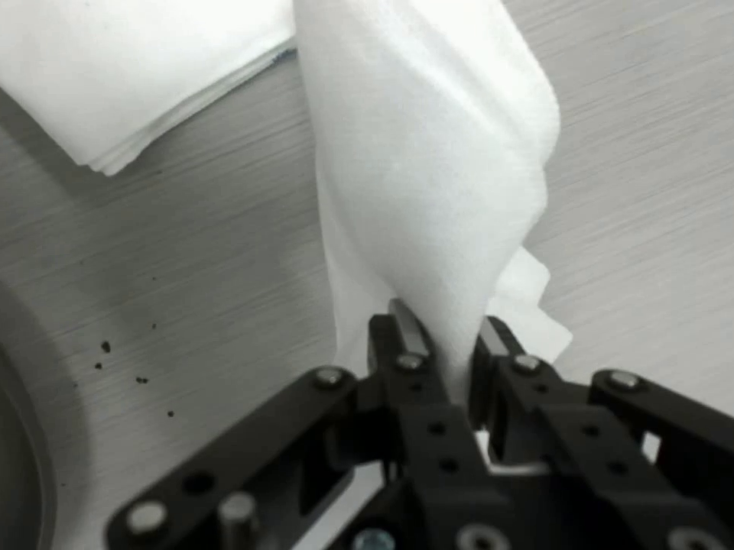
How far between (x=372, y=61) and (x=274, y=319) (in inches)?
7.82

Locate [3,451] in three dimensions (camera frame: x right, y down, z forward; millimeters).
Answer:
(-202, 99, 299)

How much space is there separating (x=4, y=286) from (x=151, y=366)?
0.277 feet

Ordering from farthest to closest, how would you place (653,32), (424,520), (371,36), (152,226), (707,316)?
(707,316), (653,32), (152,226), (371,36), (424,520)

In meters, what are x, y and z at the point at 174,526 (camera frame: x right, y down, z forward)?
(-0.027, 0.036, 0.078)

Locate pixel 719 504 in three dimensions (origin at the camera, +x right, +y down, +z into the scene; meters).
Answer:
(0.065, 0.043, 0.109)

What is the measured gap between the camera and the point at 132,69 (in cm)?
23.3

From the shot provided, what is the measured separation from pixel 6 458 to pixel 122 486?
0.067m

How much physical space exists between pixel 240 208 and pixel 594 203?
0.203 metres

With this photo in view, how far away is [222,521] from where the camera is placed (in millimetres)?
82

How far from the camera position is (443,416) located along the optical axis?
102mm

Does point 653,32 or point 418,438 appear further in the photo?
point 653,32

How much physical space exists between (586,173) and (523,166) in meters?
0.196

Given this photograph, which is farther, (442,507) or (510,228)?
(510,228)

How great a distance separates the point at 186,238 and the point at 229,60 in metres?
0.092

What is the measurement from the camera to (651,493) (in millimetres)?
86

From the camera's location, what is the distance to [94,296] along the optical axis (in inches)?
11.20

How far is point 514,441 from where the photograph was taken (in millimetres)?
126

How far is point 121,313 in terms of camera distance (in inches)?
11.47

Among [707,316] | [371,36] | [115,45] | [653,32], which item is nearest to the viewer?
[371,36]

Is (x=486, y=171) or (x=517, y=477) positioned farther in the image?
(x=486, y=171)

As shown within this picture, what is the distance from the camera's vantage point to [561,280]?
1.148 feet

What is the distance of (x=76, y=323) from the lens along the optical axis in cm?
28.8
